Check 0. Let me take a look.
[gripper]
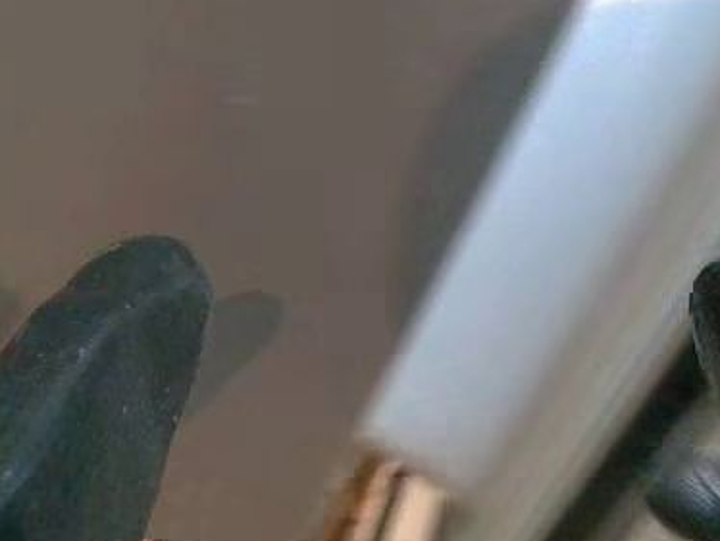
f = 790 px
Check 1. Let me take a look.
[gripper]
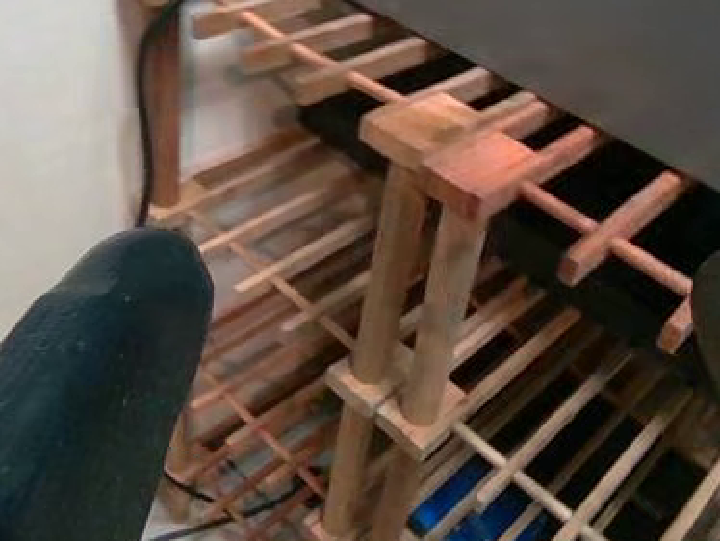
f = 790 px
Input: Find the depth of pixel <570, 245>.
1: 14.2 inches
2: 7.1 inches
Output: 1
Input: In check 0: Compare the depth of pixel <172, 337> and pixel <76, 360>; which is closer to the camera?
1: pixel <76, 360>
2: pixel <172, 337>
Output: 1
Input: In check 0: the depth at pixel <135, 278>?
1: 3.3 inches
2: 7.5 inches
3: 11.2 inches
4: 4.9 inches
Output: 1
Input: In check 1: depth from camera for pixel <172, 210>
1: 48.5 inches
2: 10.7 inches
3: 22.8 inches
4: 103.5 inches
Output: 3
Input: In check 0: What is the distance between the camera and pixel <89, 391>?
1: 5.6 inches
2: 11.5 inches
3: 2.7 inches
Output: 3
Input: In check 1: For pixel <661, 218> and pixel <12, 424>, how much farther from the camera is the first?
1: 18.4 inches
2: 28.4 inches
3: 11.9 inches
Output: 3
